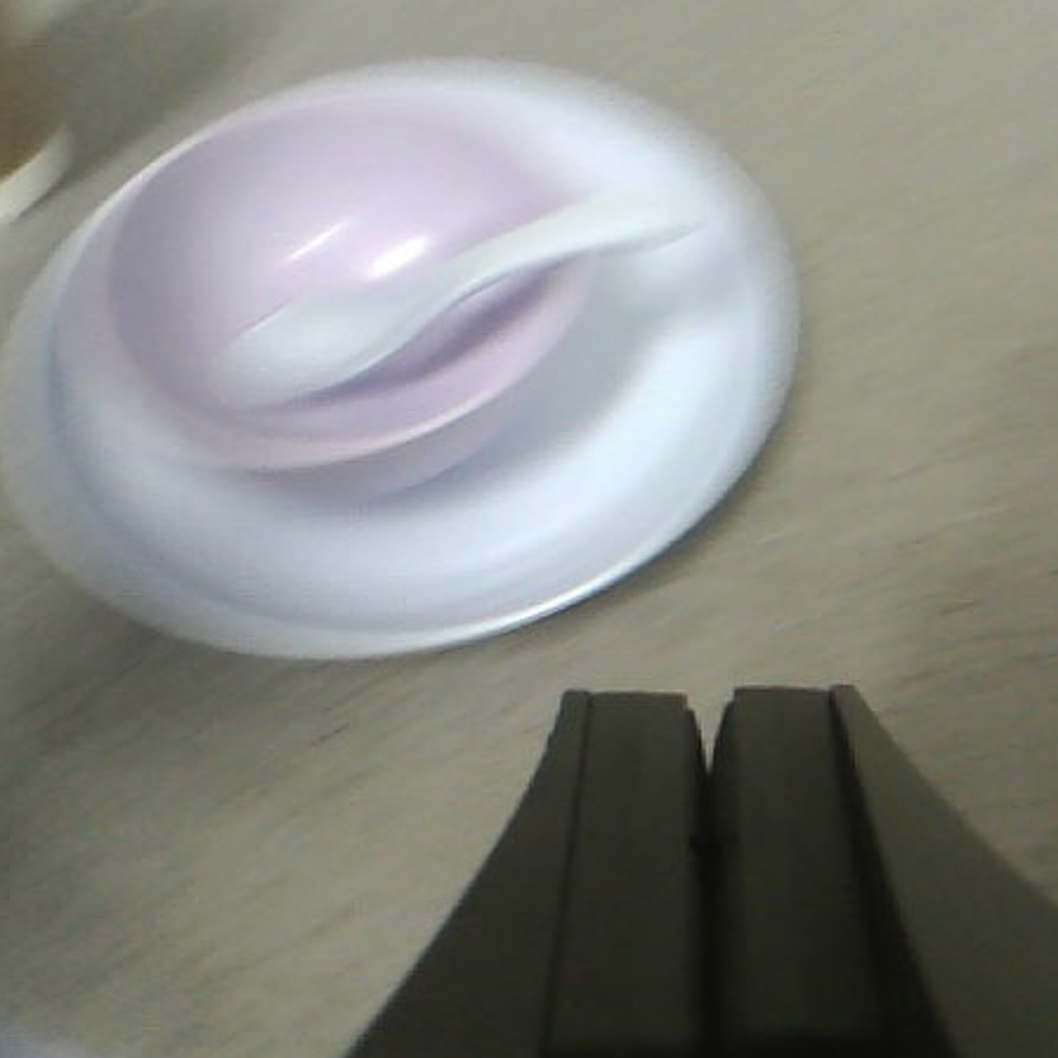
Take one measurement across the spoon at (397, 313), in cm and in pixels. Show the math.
Real span: about 15.6 cm
Opposite edges: (216, 377), (691, 211)
Span in pixels = sqrt((691 - 216)^2 + (377 - 211)^2) = 503 px
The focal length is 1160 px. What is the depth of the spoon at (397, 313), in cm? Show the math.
Distance = focal length * real span / span in pixels = 1160 * 15.6 / 503 = 36.0 cm
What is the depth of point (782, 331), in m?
0.406
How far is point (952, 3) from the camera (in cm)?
52.7
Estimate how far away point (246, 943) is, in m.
0.283
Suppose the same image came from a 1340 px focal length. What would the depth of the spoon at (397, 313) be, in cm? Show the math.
Distance = focal length * real span / span in pixels = 1340 * 15.6 / 503 = 41.6 cm
